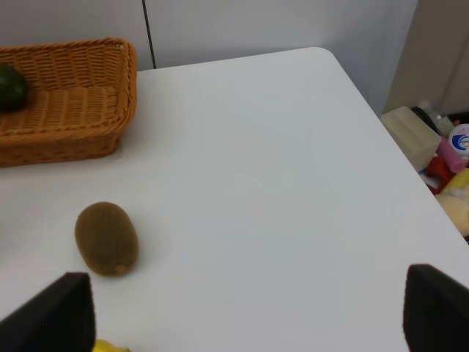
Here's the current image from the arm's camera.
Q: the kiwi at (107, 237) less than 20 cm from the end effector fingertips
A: nope
